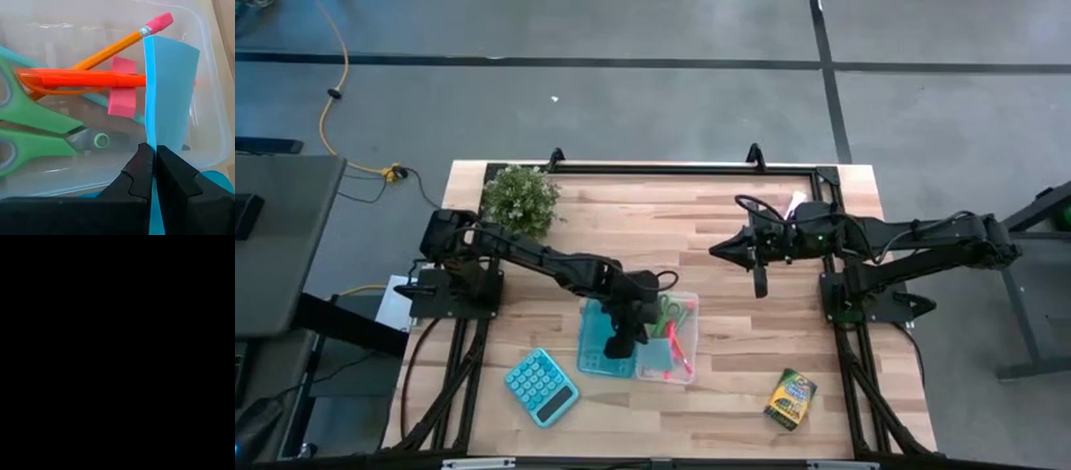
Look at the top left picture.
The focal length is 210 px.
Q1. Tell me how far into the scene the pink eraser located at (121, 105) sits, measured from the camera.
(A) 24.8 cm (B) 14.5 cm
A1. (B) 14.5 cm

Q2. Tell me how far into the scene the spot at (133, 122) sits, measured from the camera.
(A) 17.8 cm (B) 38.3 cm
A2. (A) 17.8 cm

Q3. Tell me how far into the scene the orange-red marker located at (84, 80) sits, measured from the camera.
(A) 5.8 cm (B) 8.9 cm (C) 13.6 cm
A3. (C) 13.6 cm

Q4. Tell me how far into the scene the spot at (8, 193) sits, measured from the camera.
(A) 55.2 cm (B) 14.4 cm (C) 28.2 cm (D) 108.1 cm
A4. (B) 14.4 cm

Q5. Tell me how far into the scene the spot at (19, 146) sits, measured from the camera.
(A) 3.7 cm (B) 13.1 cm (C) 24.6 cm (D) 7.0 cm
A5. (B) 13.1 cm

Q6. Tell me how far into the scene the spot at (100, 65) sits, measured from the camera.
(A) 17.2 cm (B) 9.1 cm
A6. (A) 17.2 cm

